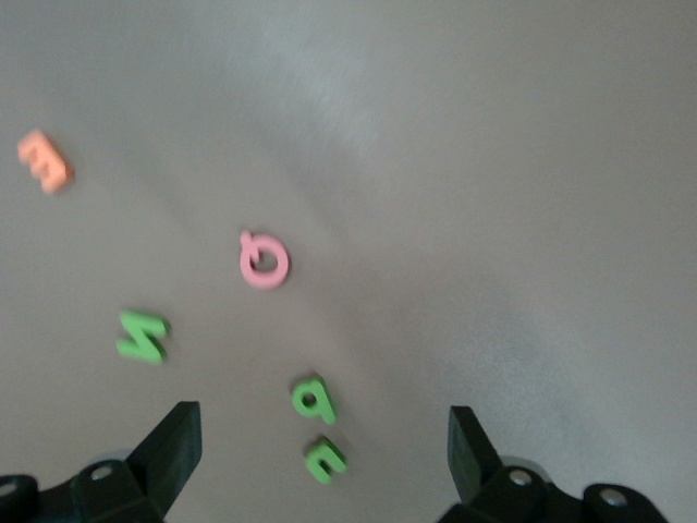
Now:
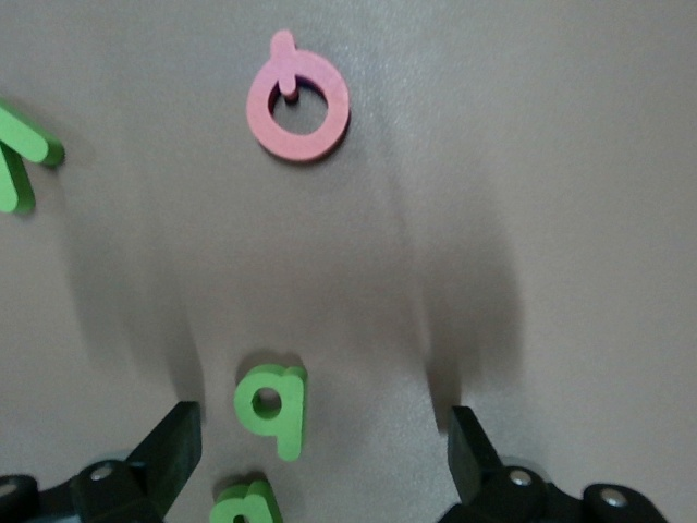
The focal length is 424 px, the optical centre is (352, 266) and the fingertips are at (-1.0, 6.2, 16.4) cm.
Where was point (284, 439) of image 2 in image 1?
[325, 415]
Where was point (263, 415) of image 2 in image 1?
[309, 406]
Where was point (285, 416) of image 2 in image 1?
[321, 404]
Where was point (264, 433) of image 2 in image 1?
[313, 414]
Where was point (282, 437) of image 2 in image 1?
[324, 414]
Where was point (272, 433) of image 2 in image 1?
[318, 413]
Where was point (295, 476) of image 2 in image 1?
[341, 432]
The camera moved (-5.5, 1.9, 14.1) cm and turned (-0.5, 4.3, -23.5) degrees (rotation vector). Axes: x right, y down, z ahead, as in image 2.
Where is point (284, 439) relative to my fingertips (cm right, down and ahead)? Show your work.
Same point in image 1: (325, 415)
Lens distortion: small
With the camera's turn undone = (325, 415) rotated by (0.5, -4.3, 23.5) degrees = (237, 383)
Shift in y = 383 - 439 = -56 px
Pixels from centre = 383 - 266 = 117 px
Depth = (focal length * move down - pixels from centre * move ahead) / shift = (424 * 1.9 - 117 * 14.1) / (-56) = (805.6 - 1649.7) / (-56) = -844.1 / (-56) = 15.1 cm
Right of the camera = (x - centre x) * depth / focal length = (284 - 352) * 15.1 / 424 = -2.4 cm
Down from the camera = (y - centre y) * depth / focal length = (439 - 266) * 15.1 / 424 = 6.2 cm
Offset = (right, down, depth) - fingertips = (-2.4, 6.2, 15.1) - (-1.0, 6.2, 16.4) = (-1.4, 0.0, -1.3) cm
Is that point where the fingertips would close? yes
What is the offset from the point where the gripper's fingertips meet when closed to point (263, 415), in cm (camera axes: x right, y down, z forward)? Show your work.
Same point in image 1: (309, 406)
Lens distortion: small
With the camera's turn undone = (309, 406) rotated by (0.5, -4.3, 23.5) degrees = (225, 369)
Shift in y = 369 - 415 = -46 px
Pixels from centre = 369 - 266 = 103 px
Depth = (focal length * move down - pixels from centre * move ahead) / shift = (424 * 1.9 - 103 * 14.1) / (-46) = (805.6 - 1452.3) / (-46) = -646.7 / (-46) = 14.1 cm
Right of the camera = (x - centre x) * depth / focal length = (263 - 352) * 14.1 / 424 = -3.0 cm
Down from the camera = (y - centre y) * depth / focal length = (415 - 266) * 14.1 / 424 = 5.0 cm
Offset = (right, down, depth) - fingertips = (-3.0, 5.0, 14.1) - (-1.0, 6.2, 16.4) = (-2.0, -1.2, -2.3) cm
Is that point where the fingertips would close? maybe
